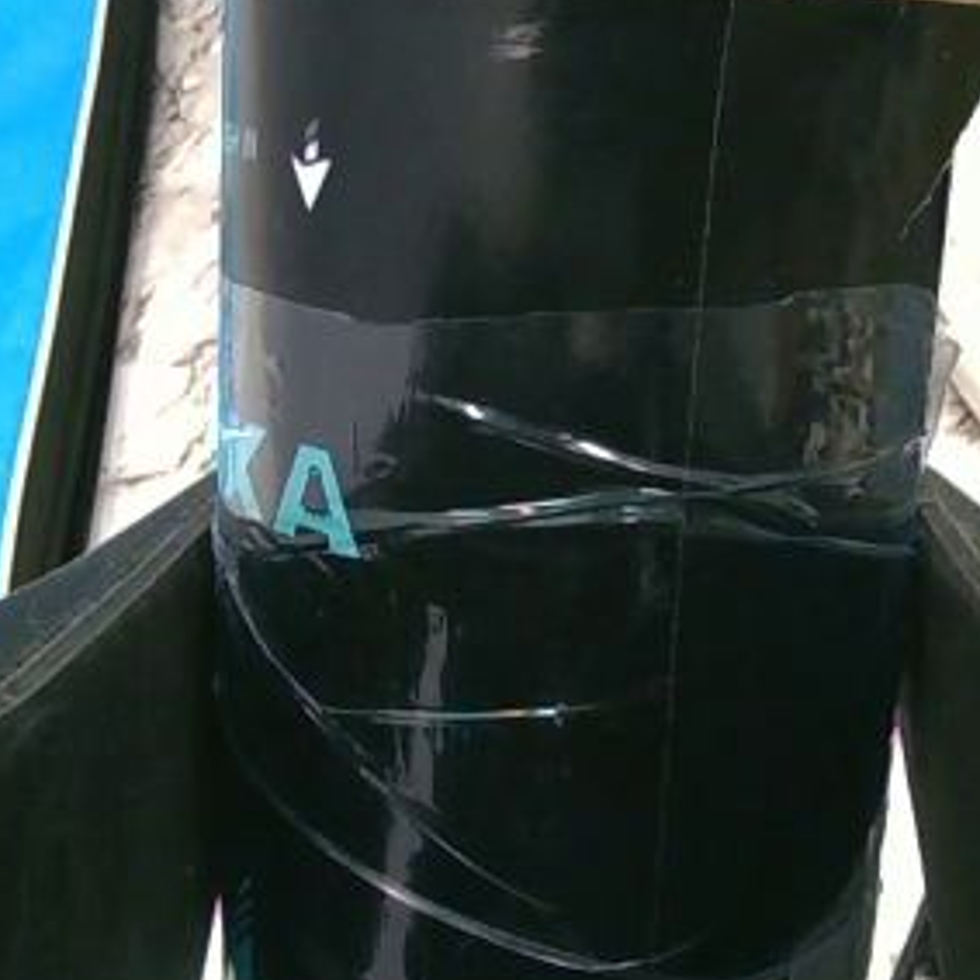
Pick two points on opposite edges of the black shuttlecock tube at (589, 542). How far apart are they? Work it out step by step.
Physical size: about 5.8 cm
Edges: (219, 536), (908, 549)
Size in the image = sqrt((908 - 219)^2 + (549 - 536)^2) = 689 px
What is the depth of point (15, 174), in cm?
40.5
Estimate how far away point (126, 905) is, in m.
0.108
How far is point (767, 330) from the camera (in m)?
0.098
